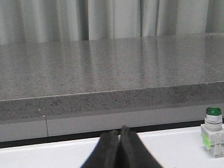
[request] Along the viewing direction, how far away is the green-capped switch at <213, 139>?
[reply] About 44.5 centimetres
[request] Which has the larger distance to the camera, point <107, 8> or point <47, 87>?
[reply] Point <107, 8>
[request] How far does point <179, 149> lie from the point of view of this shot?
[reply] About 48.9 centimetres
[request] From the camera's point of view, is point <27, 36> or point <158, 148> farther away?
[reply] Point <27, 36>
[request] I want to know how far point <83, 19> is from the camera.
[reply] About 111.6 centimetres
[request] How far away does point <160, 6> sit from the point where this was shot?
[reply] About 112.0 centimetres
